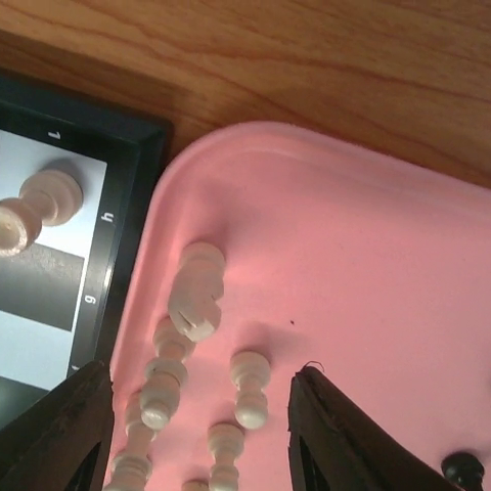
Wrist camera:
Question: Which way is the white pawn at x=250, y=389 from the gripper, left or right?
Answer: Relative to the gripper, the white pawn at x=250, y=389 is on the right.

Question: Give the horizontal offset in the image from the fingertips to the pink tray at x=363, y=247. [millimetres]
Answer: The lateral shift required before the jaws line up with the pink tray at x=363, y=247 is 53 millimetres right.

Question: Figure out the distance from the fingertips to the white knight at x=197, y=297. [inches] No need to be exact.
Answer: The white knight at x=197, y=297 is located 1 inch from the end effector's fingertips.

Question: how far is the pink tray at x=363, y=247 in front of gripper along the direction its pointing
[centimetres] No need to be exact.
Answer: Counting only the direction the gripper points, the pink tray at x=363, y=247 is ahead of the jaw tips by 5 centimetres.

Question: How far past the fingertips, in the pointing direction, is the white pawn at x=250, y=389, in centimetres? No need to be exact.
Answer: Looking down the gripper's axis, the fingertips are behind the white pawn at x=250, y=389 by 4 centimetres.

